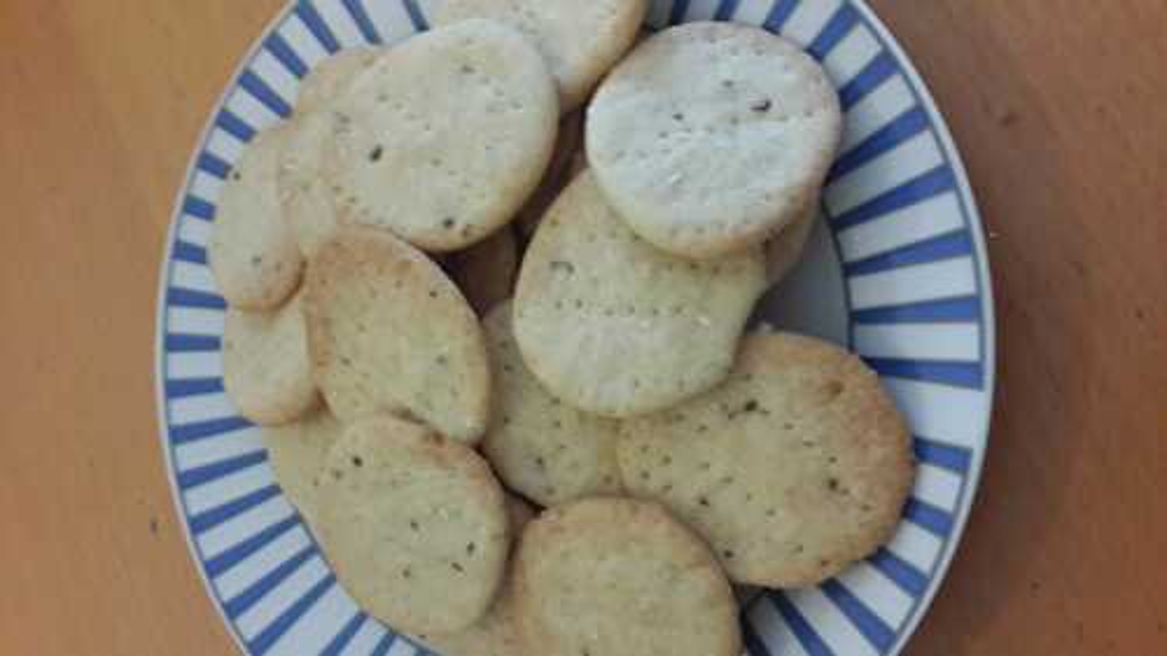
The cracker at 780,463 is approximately six centimetres in width.
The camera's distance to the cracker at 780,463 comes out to forty-three centimetres.
